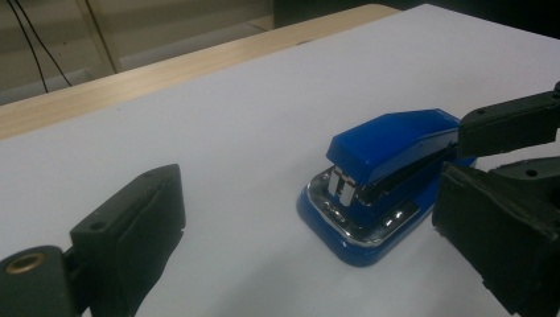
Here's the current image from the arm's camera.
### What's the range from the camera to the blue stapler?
The blue stapler sits 15.3 centimeters from the camera.

